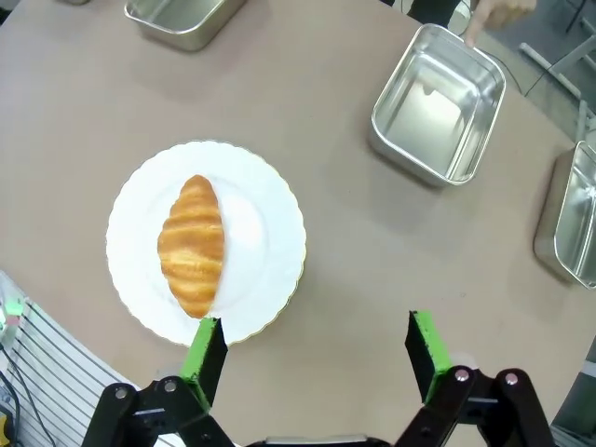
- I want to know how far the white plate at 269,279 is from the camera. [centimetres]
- It's about 34.9cm away.
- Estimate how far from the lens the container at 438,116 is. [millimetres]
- Somewhere near 378mm.
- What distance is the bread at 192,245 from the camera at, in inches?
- It's about 12.3in away.
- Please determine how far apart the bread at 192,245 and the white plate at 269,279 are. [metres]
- Around 0.089m.
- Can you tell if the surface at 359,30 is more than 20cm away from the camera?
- yes
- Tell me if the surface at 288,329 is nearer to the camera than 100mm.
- no
